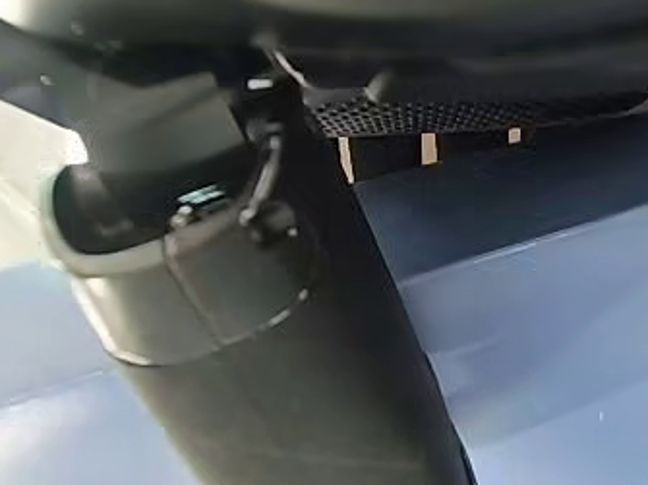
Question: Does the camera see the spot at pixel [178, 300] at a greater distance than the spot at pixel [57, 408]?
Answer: nope

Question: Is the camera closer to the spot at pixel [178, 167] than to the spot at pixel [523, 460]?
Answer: yep

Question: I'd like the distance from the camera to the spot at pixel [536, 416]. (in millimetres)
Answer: 111 millimetres

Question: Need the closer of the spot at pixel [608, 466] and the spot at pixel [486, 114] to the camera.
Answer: the spot at pixel [486, 114]

